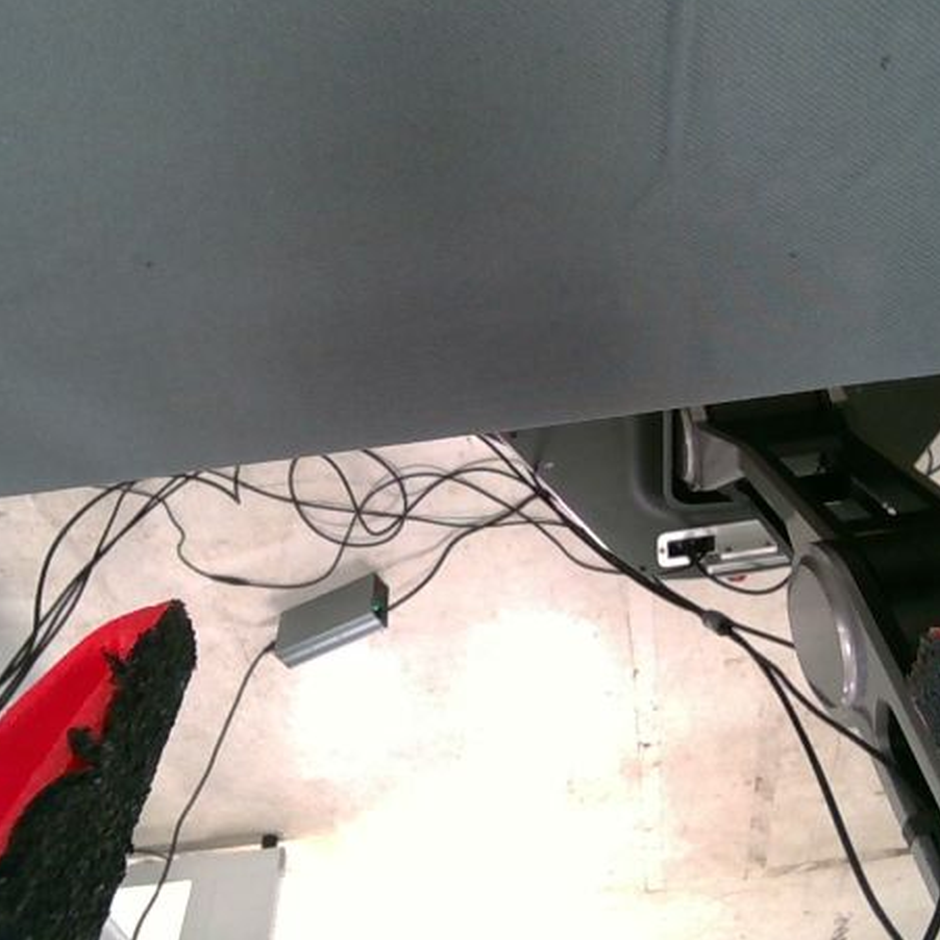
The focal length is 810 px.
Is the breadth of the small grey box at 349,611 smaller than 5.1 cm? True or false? False.
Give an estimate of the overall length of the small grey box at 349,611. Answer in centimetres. About 21 cm.
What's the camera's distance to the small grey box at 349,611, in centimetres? About 139 cm.
